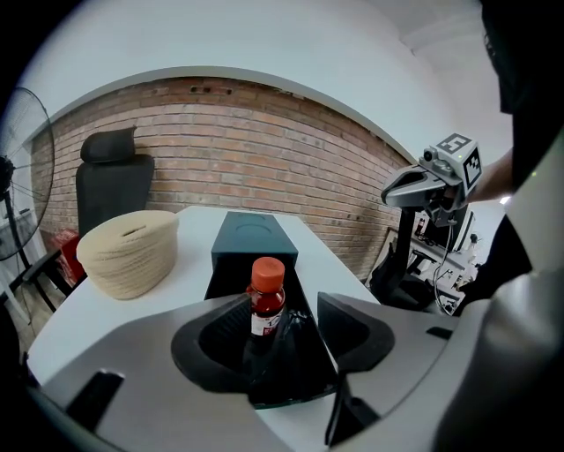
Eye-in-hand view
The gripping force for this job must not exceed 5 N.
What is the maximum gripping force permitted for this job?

5 N

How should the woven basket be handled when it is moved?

Grip it gently to avoid crushing it.

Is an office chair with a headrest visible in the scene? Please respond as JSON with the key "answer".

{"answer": "yes"}

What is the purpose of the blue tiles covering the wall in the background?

The wall is brick, not blue tile.

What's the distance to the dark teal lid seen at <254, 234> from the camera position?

Around 28.9 centimetres

